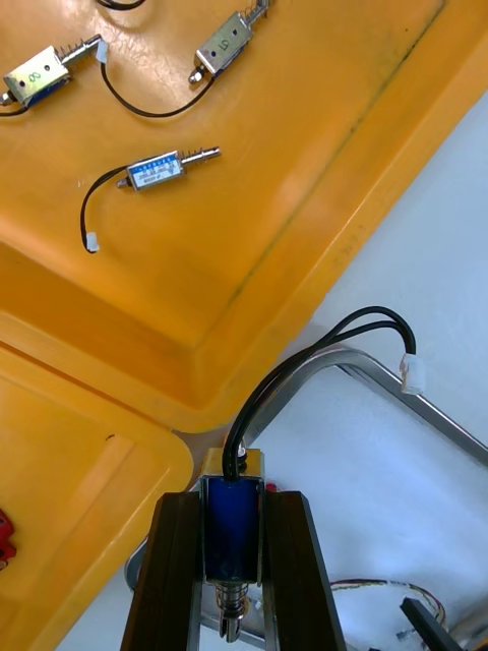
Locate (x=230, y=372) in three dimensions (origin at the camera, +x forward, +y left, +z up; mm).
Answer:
(212, 2, -30)

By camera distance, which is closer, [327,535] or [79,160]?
[79,160]

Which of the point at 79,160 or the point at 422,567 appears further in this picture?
the point at 422,567

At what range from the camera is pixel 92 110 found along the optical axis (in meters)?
0.219

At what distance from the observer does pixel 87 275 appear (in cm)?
24.8

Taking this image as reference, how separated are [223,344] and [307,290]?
0.222 ft

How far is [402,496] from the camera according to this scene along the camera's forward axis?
341 millimetres

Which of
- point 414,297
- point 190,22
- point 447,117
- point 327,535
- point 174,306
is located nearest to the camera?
point 447,117

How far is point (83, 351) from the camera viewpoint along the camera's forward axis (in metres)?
0.198

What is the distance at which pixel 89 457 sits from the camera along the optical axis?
290mm

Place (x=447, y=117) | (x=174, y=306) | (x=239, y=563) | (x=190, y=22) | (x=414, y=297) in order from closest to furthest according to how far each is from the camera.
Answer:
1. (x=239, y=563)
2. (x=447, y=117)
3. (x=190, y=22)
4. (x=174, y=306)
5. (x=414, y=297)

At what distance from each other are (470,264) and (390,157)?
0.139 meters

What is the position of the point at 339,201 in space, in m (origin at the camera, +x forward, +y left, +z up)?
(0.210, -0.055, 0.060)

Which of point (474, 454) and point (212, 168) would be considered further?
point (474, 454)

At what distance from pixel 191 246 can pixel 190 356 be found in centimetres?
7.2

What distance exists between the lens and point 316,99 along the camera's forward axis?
231 mm

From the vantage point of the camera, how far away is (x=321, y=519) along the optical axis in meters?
0.338

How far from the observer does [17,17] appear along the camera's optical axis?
0.200m

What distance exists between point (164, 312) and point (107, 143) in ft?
0.348

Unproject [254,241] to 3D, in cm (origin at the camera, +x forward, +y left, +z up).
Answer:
(25.5, -1.3, 4.7)

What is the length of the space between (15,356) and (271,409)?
0.158 metres

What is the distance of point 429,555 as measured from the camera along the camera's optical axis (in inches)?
14.53

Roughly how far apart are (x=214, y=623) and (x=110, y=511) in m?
0.186
